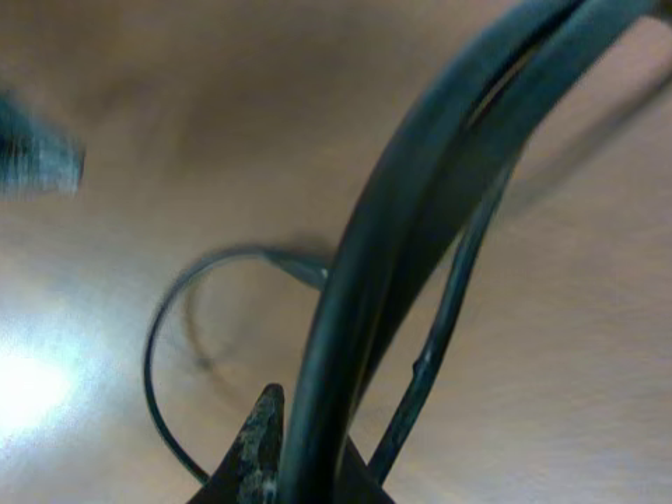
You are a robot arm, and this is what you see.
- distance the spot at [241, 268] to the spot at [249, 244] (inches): 0.6
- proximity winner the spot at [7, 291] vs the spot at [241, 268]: spot at [241, 268]
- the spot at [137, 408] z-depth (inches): 11.8
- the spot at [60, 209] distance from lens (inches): 13.2
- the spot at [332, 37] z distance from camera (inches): 11.7
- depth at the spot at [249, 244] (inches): 11.6
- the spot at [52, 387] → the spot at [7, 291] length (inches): 3.4
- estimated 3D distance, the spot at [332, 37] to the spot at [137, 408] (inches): 11.1
